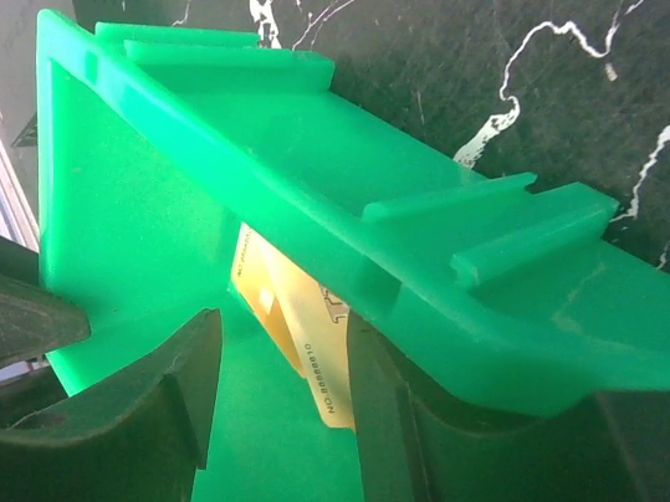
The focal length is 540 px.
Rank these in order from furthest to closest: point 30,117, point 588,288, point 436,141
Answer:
point 30,117
point 436,141
point 588,288

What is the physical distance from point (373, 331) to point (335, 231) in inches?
1.62

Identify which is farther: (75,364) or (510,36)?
(75,364)

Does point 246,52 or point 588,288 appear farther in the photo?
point 246,52

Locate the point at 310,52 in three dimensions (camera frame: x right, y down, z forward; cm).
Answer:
(-0.8, -6.5, 17.7)

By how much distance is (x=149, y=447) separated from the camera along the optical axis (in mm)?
70

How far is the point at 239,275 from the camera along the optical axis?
0.207 metres

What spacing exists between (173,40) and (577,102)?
10.1cm

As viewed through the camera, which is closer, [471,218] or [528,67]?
[471,218]

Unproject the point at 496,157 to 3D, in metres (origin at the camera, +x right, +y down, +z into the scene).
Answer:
(0.041, -0.024, 0.141)

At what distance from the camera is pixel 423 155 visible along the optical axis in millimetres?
140

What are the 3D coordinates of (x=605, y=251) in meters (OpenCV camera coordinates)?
(0.056, 0.000, 0.116)

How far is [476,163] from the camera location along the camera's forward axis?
0.145 m

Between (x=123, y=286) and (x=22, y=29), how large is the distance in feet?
0.663

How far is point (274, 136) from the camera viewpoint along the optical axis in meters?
0.122

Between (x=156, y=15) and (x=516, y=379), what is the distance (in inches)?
9.19

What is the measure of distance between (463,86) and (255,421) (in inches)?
4.80

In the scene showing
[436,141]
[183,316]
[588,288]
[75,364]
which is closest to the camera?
[588,288]

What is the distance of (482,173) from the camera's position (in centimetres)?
14.4

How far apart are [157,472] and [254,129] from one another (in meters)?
0.076

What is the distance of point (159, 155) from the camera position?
0.164m

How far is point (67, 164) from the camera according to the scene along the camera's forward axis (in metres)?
0.148

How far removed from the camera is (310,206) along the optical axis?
8.6 cm
